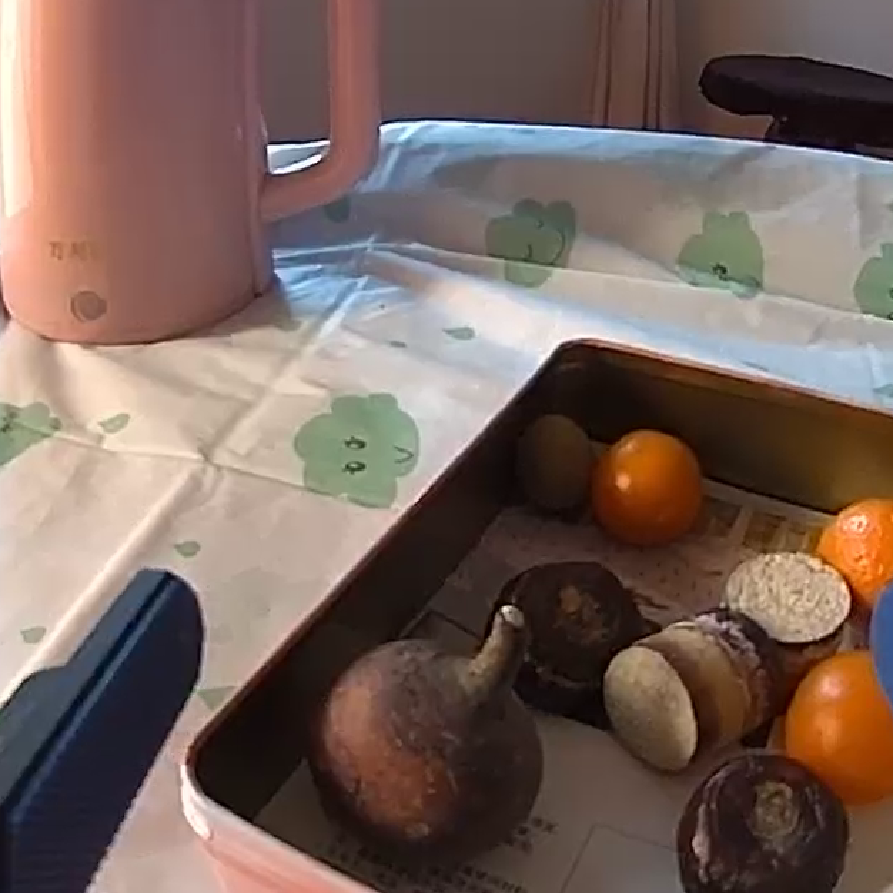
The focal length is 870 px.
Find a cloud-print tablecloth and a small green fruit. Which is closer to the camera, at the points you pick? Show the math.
Cloud-print tablecloth: at (217, 447), depth ≈ 29.1 cm
Small green fruit: at (555, 464), depth ≈ 26.4 cm
Compare the depths: 26.4 < 29.1
Closer: small green fruit
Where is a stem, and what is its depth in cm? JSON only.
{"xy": [499, 652], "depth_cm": 15.8}
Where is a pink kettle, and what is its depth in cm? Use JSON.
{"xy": [160, 104], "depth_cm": 33.3}
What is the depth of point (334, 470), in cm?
28.8
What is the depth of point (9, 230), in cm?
34.1
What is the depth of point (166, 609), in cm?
9.7
